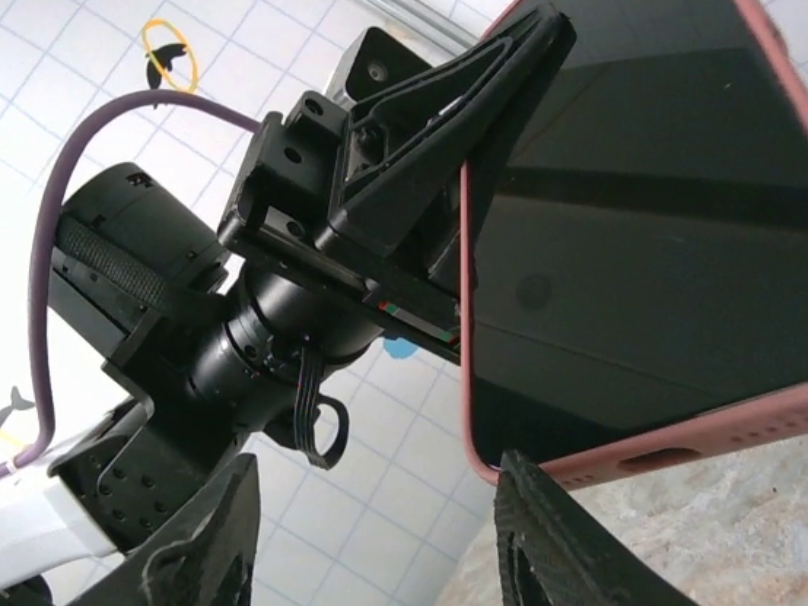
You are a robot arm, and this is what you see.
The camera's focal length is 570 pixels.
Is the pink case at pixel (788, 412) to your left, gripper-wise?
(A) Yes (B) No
B

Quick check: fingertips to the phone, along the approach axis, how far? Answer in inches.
0.5 in

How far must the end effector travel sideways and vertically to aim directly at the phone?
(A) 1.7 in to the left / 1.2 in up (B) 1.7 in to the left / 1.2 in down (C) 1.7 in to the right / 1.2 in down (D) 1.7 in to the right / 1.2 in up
D

